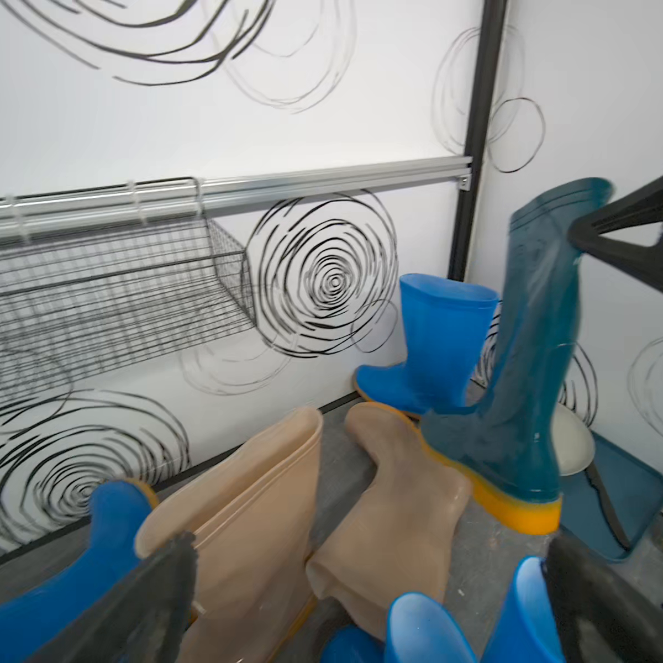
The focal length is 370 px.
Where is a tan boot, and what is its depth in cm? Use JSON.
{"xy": [382, 558], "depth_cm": 43.2}
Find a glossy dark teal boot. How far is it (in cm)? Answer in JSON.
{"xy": [489, 438], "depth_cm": 32.4}
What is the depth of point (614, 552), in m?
0.529
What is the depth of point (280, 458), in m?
0.334
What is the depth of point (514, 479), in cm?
29.7
